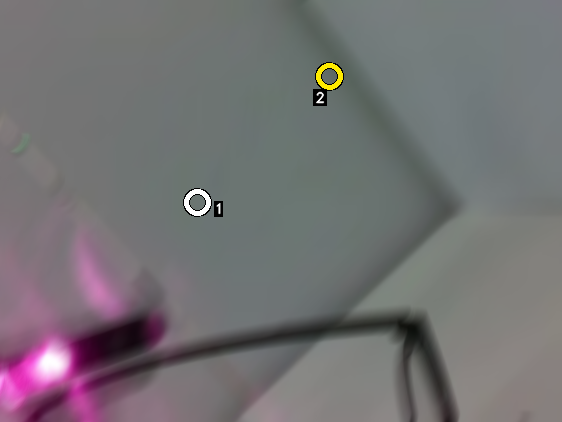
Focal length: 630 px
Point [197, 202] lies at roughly 0.692 m from the camera.
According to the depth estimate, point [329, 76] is 0.751 m from the camera.
